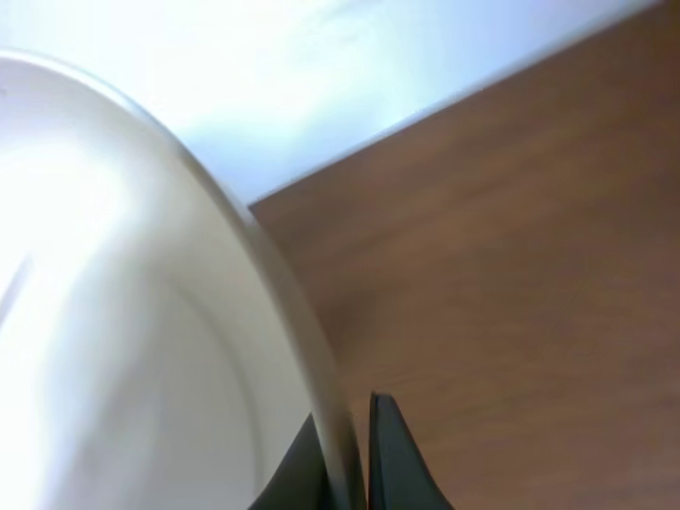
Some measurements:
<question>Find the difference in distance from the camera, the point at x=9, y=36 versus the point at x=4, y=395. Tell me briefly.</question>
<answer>Around 165 mm, I think.</answer>
